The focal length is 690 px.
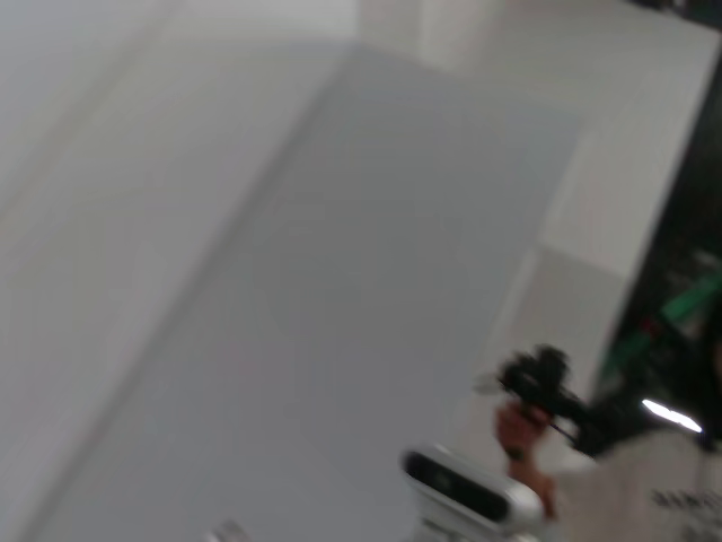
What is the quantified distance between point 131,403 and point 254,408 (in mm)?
144

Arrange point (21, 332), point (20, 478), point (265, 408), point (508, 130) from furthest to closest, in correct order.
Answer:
1. point (508, 130)
2. point (265, 408)
3. point (20, 478)
4. point (21, 332)

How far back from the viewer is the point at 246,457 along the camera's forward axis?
788mm

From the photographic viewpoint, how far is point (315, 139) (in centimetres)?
94.7

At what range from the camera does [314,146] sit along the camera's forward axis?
37.09 inches

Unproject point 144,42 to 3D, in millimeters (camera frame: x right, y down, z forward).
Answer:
(-178, -198, 592)

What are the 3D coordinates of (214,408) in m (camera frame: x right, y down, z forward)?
(-0.162, 0.157, 0.809)

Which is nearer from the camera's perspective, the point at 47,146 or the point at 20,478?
the point at 47,146

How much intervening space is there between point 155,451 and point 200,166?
1.081 feet

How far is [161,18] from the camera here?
1.967 ft

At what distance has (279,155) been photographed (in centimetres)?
93.7

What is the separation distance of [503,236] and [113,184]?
0.483 meters

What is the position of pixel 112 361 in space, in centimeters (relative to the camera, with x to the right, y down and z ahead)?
(-27.1, 9.8, 77.6)

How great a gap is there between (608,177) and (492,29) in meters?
0.617

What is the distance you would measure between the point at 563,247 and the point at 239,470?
1332 mm

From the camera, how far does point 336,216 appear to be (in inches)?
35.43

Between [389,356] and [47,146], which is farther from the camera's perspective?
[389,356]

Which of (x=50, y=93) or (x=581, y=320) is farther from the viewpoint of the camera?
(x=581, y=320)

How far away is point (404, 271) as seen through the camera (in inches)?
34.11

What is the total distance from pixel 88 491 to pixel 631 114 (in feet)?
6.010

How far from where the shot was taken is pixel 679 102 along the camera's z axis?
2.057m

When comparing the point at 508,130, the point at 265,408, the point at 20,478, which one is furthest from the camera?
the point at 508,130

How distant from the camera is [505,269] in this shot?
2.844 ft
